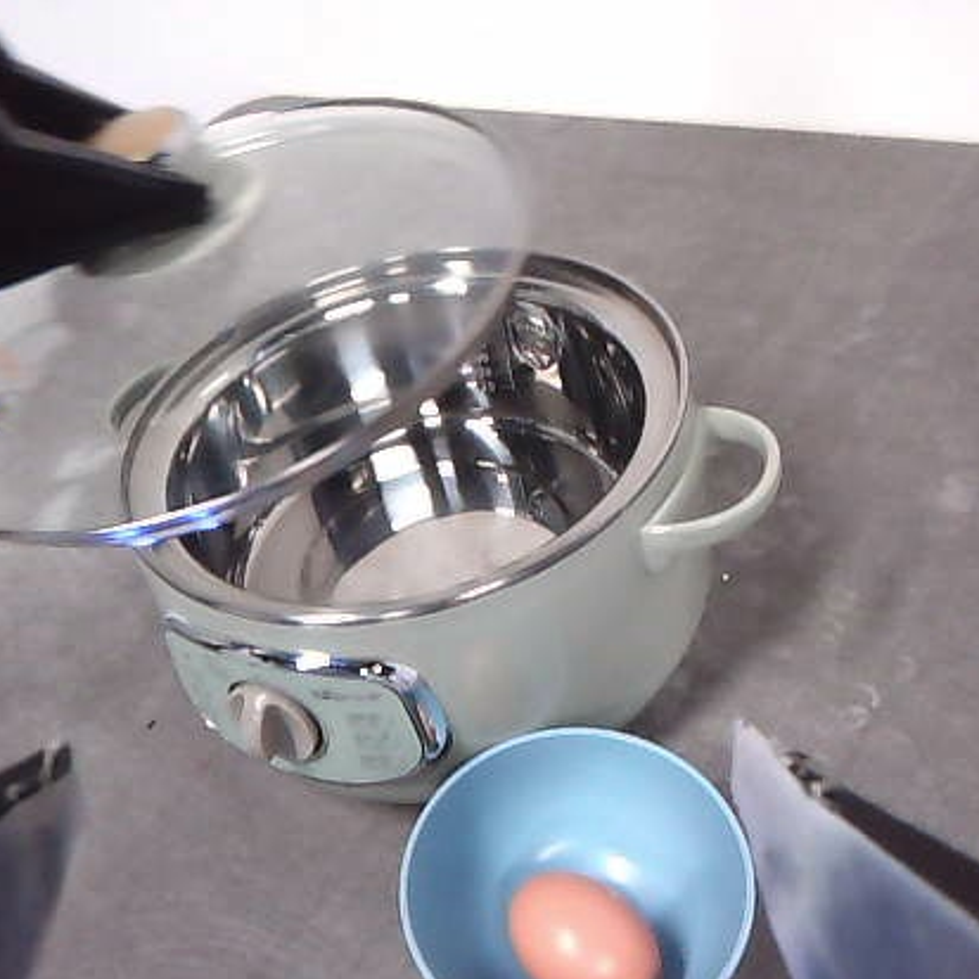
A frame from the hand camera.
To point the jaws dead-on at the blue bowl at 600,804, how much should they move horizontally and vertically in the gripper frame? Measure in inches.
2.8 in to the right, 6.3 in down
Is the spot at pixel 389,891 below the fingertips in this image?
yes
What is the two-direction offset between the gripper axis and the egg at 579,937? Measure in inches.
2.2 in to the right, 7.0 in down
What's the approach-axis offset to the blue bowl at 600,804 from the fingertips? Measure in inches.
about 9.1 in
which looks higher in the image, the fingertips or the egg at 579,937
the fingertips
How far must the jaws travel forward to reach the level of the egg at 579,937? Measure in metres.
about 0.180 m
